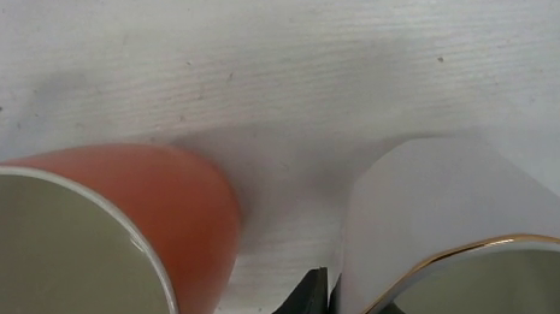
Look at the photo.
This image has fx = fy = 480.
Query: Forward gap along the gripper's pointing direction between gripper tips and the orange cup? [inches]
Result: 1.0
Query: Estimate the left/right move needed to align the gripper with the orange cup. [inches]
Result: left 4.0
